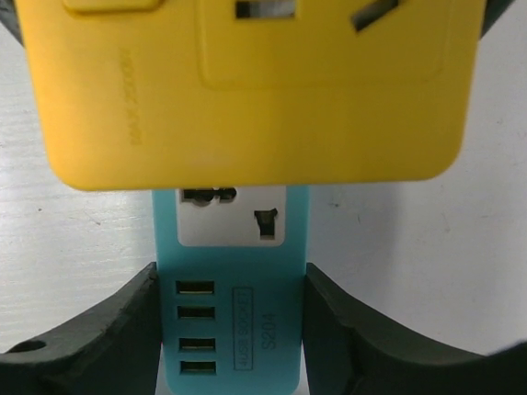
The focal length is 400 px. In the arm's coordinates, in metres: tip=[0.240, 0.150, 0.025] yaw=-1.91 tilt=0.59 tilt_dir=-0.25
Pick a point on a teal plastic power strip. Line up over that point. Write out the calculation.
Teal plastic power strip: at (232, 287)
Spot straight below the gripper: (233, 271)
Gap right in the picture ≈ 0.001 m
Gap up in the picture ≈ 0.005 m, ignoring height (the point only appears below the landing spot because of the viewpoint)
Picture right, in the arm's axes = (cos(yaw), sin(yaw)) = (cos(-1.91), sin(-1.91)) = (-0.333, -0.943)
Picture up, in the arm's axes = (-sin(yaw), cos(yaw)) = (0.943, -0.333)
Move = gap right * picture right + gap up * picture up = 0.001 * (-0.333, -0.943) + 0.005 * (0.943, -0.333) = (0.004, -0.003) m
Goal = tip + move = (0.240, 0.150) + (0.004, -0.003) = (0.244, 0.147) m
Distance to move = sqrt(0.004^2 + (-0.003)^2) = 0.005 m
Lined up before moving (within 0.02 m)? 0.005 < 0.02, so yes
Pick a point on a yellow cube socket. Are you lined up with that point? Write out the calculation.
Yellow cube socket: at (202, 92)
Spot straight below the gripper: (233, 271)
Gap right in the picture ≈ -0.001 m
Gap up in the picture ≈ 0.062 m
Picture right, in the arm's axes = (cos(yaw), sin(yaw)) = (cos(-1.91), sin(-1.91)) = (-0.333, -0.943)
Picture up, in the arm's axes = (-sin(yaw), cos(yaw)) = (0.943, -0.333)
Move = gap right * picture right + gap up * picture up = -0.001 * (-0.333, -0.943) + 0.062 * (0.943, -0.333) = (0.059, -0.020) m
Goal = tip + move = (0.240, 0.150) + (0.059, -0.020) = (0.299, 0.130) m
Distance to move = sqrt(0.059^2 + (-0.020)^2) = 0.062 m
Lined up (within 0.02 m)? 0.062 >= 0.02, so no
